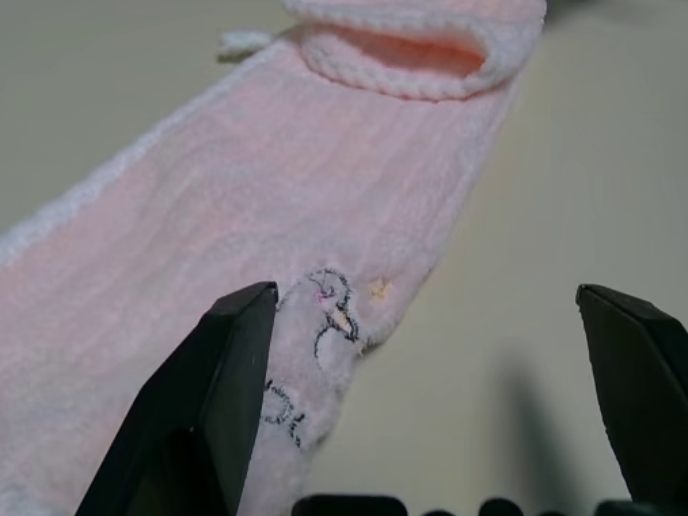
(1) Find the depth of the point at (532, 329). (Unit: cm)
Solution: 15.8 centimetres
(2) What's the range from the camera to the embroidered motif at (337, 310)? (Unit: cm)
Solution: 14.8 centimetres
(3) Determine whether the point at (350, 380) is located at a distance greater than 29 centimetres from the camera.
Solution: no
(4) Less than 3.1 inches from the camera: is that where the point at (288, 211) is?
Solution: no
